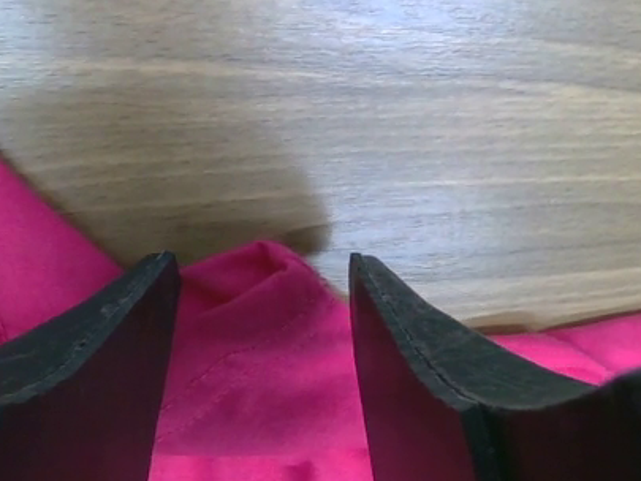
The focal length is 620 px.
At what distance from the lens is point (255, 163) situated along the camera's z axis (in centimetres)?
15.0

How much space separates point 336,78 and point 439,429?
0.100m

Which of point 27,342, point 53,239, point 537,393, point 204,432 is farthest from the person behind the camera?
point 204,432

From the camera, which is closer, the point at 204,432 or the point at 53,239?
the point at 53,239

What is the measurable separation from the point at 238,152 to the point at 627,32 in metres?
0.111

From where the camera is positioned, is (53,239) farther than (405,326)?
Yes

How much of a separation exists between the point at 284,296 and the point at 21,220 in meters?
0.065

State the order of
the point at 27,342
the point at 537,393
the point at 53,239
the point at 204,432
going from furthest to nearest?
the point at 204,432, the point at 53,239, the point at 27,342, the point at 537,393

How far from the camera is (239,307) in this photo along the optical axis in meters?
0.155

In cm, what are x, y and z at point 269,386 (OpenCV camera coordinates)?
(-1.4, 3.8, 16.6)

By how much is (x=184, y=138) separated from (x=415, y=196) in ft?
0.208

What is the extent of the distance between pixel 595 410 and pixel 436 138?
127 millimetres

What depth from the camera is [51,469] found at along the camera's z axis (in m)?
0.073

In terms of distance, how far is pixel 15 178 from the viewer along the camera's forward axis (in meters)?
0.132

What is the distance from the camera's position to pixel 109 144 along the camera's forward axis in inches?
5.41

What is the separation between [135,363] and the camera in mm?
111

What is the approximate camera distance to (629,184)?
187 mm

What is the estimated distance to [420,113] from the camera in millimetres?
158

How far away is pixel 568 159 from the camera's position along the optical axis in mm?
177

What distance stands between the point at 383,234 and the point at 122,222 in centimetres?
6.8

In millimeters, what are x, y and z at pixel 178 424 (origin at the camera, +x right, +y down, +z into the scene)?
(-37, 47, 160)

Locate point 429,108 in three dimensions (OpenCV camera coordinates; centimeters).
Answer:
(2.8, -3.4, 15.8)

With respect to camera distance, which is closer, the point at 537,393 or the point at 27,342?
the point at 537,393
